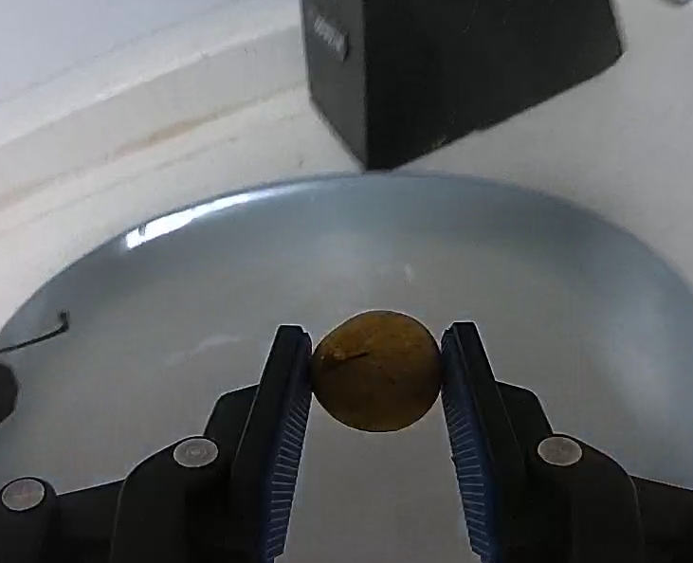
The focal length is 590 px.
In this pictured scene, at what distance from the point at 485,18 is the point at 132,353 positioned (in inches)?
8.68

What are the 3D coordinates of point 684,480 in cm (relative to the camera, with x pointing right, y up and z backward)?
(10.5, -6.8, -15.7)

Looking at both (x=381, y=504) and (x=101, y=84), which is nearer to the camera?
(x=381, y=504)

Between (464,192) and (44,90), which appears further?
(44,90)

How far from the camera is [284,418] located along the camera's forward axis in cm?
9.0

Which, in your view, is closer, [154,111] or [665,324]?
[665,324]

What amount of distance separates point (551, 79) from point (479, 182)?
98 millimetres

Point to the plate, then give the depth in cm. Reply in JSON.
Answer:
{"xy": [632, 295], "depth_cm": 20.1}

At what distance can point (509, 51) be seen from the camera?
0.855 feet

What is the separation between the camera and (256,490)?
0.244 ft

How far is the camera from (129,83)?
31.8 centimetres

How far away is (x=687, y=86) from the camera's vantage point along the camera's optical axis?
0.283 meters

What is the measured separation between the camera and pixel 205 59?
320 millimetres

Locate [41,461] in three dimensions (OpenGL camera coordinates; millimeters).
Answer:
(-132, -83, -223)

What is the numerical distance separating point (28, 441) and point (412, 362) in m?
0.202

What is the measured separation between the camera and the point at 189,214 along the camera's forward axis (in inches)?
10.49

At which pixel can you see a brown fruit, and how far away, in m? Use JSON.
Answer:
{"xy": [376, 371], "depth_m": 0.112}

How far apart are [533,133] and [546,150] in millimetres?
15

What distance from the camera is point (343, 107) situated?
0.281m
